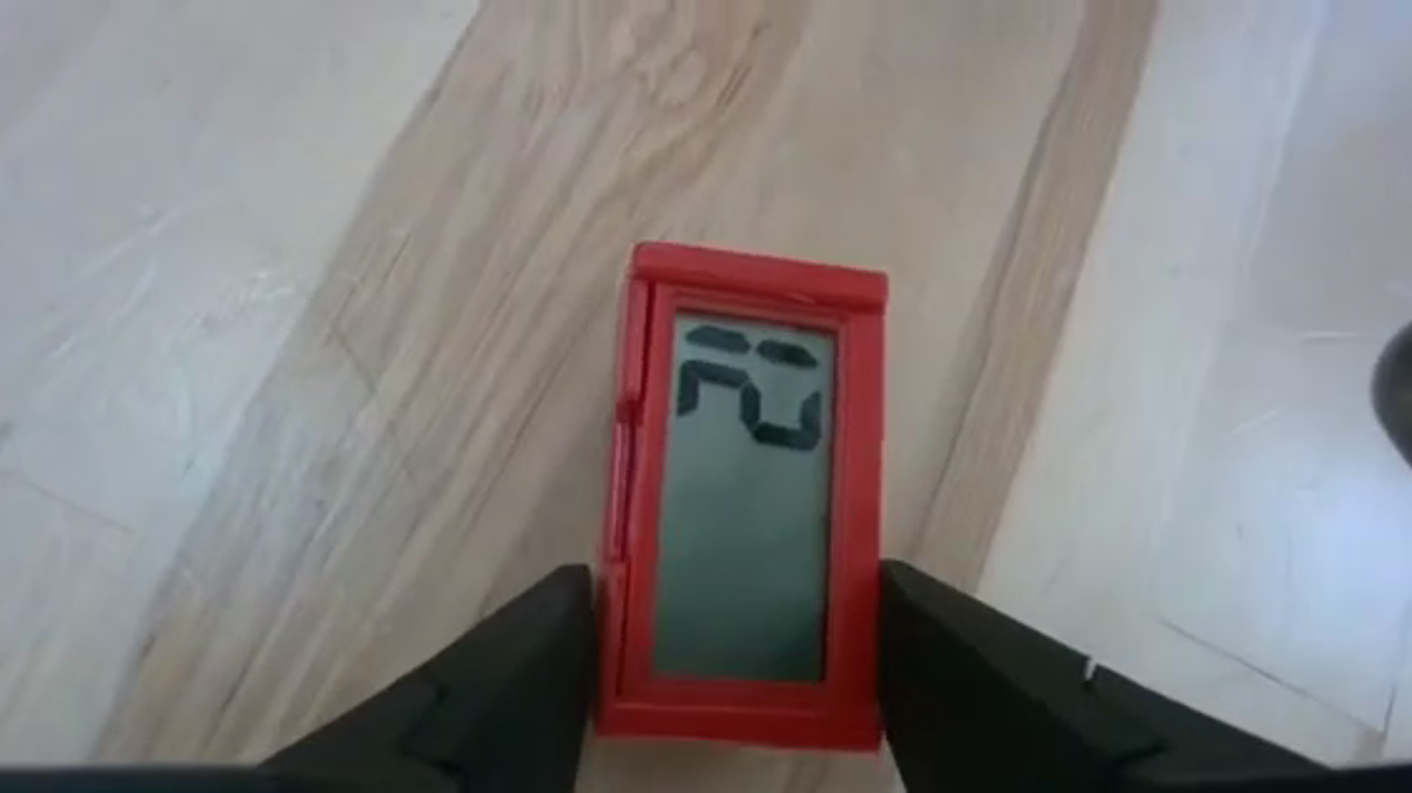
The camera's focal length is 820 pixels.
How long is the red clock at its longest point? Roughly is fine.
57 mm

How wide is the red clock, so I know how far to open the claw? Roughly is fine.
33 mm

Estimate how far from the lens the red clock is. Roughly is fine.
99 mm

